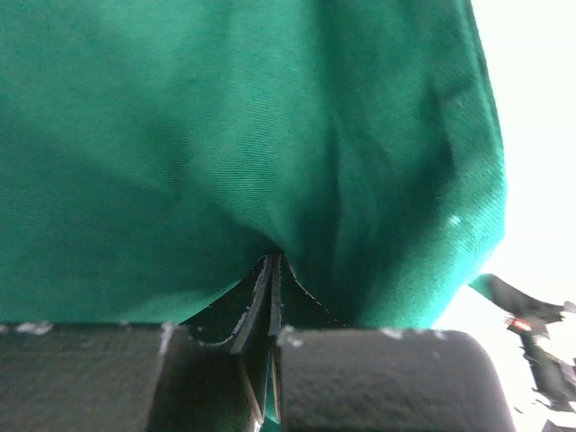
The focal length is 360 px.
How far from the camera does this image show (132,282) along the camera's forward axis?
13.6 centimetres

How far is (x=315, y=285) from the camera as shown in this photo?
5.83 inches

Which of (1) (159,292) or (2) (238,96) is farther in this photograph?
(1) (159,292)

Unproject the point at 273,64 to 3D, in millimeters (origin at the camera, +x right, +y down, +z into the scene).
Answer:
(-4, -52, 117)

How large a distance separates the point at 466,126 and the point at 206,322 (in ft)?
0.275

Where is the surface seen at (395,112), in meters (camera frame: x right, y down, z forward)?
(0.034, -0.033, 0.109)

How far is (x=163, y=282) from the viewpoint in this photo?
14.0 cm

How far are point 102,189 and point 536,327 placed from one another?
705 millimetres

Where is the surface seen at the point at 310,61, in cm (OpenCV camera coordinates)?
(0.8, -5.2, 11.7)

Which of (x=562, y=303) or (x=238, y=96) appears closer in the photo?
(x=238, y=96)

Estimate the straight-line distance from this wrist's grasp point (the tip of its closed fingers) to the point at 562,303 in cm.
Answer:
73.1

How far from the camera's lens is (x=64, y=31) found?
0.337ft

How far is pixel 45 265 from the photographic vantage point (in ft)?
0.412

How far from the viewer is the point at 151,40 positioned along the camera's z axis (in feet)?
0.357

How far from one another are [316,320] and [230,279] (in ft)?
0.241

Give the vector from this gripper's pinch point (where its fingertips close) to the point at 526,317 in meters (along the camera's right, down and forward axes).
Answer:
(0.416, 0.149, 0.450)

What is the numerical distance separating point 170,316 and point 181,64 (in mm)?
95

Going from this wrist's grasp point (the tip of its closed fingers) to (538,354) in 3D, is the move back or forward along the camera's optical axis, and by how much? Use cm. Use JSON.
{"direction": "forward", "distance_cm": 43.7}

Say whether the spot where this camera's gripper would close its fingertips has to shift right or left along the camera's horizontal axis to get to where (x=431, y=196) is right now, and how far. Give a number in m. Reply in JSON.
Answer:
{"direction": "right", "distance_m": 0.048}

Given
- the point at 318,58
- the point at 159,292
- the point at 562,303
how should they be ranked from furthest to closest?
the point at 562,303 > the point at 159,292 > the point at 318,58

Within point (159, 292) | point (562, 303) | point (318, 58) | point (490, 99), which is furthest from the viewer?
point (562, 303)

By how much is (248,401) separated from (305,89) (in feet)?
0.318

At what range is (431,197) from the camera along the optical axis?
0.341 feet

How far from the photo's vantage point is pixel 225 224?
0.440ft

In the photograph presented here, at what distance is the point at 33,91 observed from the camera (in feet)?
0.348

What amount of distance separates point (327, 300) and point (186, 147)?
0.081m
